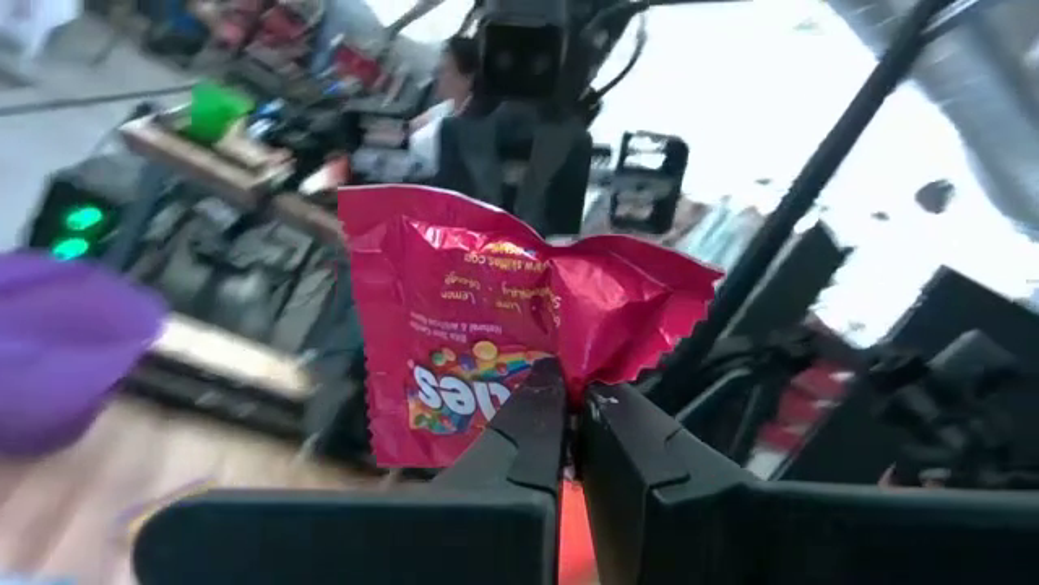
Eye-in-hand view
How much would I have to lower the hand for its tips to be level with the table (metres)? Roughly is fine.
0.38

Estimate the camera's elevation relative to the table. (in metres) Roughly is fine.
0.41

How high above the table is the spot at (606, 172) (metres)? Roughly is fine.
0.43

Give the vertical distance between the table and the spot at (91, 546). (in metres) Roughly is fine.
0.00

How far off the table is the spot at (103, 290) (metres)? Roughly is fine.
0.09

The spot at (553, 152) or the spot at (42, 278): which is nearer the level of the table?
spot at (42, 278)

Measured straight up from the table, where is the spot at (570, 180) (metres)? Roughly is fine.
0.42

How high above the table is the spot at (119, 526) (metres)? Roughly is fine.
0.00

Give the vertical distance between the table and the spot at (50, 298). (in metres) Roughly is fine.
0.07

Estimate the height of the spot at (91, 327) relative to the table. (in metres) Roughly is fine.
0.06

